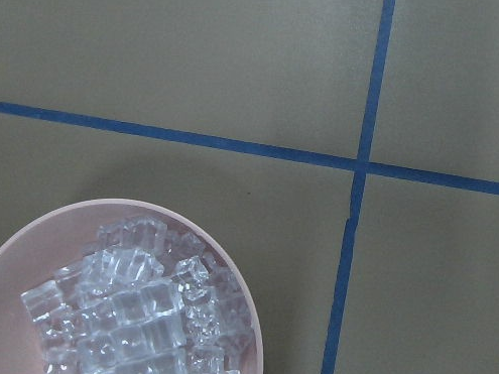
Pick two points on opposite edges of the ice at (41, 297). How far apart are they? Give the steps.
Physical span ≈ 1.9 cm
Edges: (37, 288), (49, 311)
Apparent span = √((49 − 37)² + (311 − 288)²) = 26 px
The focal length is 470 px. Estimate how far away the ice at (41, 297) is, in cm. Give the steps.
Depth = focal length × physical span ÷ apparent span = 470 × 1.9 ÷ 26 = 34.3 cm
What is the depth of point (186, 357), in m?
0.330
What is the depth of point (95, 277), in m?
0.331
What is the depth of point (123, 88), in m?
0.416
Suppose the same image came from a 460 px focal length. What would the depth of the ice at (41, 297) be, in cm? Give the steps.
Depth = focal length × physical span ÷ apparent span = 460 × 1.9 ÷ 26 = 33.6 cm
